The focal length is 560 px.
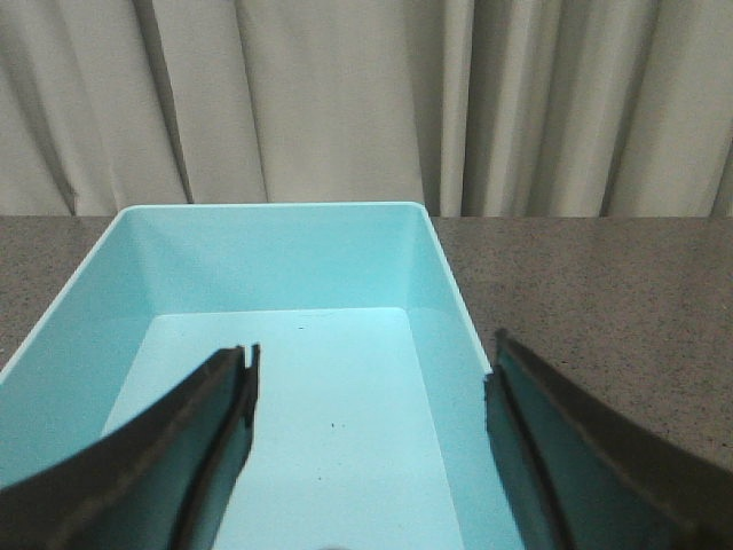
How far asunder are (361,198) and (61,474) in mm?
605

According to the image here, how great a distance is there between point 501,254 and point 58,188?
50.9cm

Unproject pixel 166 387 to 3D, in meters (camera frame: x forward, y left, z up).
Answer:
(0.411, 0.146, -0.100)

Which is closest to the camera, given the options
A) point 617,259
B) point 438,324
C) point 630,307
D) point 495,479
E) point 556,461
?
point 556,461

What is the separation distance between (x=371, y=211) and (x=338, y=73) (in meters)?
0.214

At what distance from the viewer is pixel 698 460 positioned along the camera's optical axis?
0.071m

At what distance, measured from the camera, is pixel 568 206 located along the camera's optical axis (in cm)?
69.5

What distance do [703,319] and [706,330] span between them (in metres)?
0.017

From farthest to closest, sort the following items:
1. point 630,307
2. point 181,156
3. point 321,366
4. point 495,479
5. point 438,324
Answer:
point 181,156 → point 630,307 → point 321,366 → point 438,324 → point 495,479

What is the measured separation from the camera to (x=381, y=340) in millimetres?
460

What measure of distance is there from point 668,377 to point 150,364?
39.5cm

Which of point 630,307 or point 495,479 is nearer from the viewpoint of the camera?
point 495,479

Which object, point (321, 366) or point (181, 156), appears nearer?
point (321, 366)

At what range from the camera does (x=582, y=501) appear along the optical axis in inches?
3.05

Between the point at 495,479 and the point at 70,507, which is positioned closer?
the point at 70,507

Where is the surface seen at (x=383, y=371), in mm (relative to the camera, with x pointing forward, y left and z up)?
(427, -12, -93)

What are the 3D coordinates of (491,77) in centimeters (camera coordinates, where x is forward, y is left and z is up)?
(63.6, -14.0, 19.4)

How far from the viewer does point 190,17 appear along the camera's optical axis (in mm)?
553

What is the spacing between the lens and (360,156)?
0.642m

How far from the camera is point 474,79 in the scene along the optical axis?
63.7 cm

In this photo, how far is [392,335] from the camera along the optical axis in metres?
0.468

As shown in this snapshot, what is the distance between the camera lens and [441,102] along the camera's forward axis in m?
0.638

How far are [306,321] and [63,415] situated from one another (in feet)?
0.662
